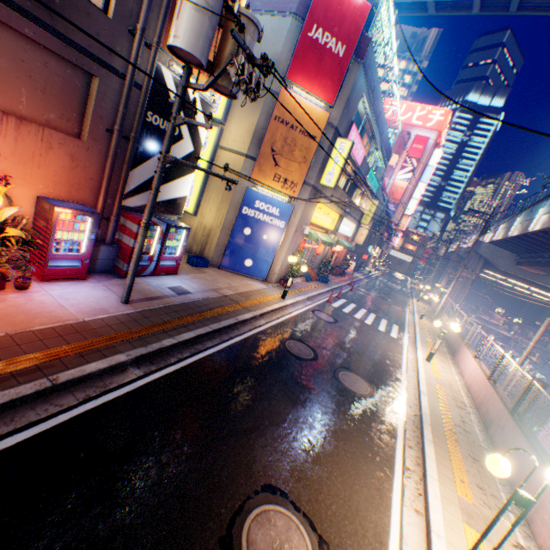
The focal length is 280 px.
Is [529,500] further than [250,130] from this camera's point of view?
No

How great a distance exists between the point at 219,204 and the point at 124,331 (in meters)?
8.85

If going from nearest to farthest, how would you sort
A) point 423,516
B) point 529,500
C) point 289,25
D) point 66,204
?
point 529,500
point 423,516
point 66,204
point 289,25

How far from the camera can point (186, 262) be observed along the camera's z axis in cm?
1346

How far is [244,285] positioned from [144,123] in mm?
7645

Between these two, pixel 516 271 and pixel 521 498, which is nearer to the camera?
pixel 521 498

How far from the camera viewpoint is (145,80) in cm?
777

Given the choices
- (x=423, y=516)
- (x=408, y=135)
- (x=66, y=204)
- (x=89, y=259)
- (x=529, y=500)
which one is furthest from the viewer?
(x=408, y=135)

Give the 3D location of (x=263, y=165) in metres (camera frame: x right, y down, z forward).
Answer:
(-0.56, -5.30, 13.30)

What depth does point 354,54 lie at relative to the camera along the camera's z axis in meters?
12.8

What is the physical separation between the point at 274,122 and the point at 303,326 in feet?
31.0

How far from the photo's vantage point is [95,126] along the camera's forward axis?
7.49 meters

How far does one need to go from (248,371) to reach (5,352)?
16.0 ft

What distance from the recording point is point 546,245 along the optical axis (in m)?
23.0

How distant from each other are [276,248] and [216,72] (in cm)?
942

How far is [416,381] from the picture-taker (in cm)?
1083

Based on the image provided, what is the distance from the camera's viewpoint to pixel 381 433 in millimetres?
6953

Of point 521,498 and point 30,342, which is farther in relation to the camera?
point 30,342

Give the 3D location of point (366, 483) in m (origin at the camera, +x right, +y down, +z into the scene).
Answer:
(1.78, 4.04, 5.34)

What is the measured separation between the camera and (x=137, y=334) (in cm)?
667

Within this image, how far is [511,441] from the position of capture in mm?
7191

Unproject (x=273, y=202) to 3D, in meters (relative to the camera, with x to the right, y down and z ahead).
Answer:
(-0.07, -3.70, 14.01)

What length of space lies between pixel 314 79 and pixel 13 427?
15.2 m
